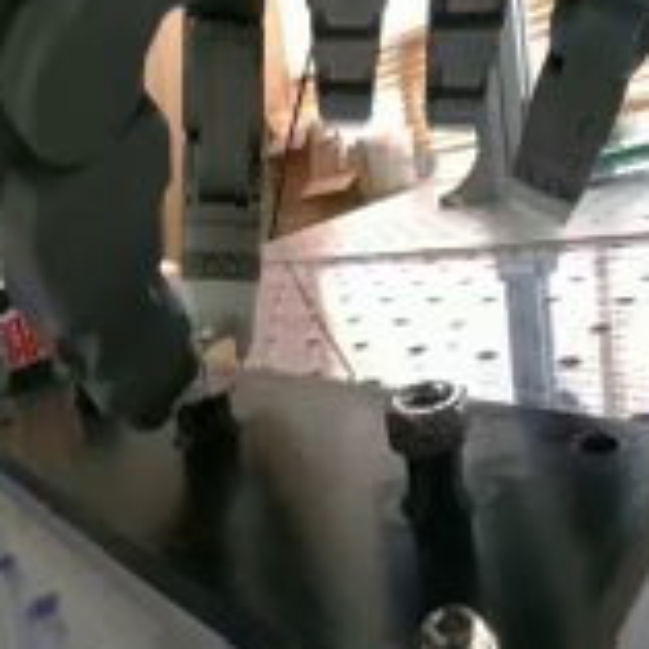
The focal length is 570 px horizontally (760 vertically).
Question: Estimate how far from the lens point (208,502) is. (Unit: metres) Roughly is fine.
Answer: About 0.11 m from the camera.

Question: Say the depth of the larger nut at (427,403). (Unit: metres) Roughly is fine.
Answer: It's about 0.09 m away.

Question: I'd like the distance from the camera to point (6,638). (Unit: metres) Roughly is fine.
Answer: It's about 0.10 m away.

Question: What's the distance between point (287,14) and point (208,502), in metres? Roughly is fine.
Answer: Roughly 3.83 m in a straight line.

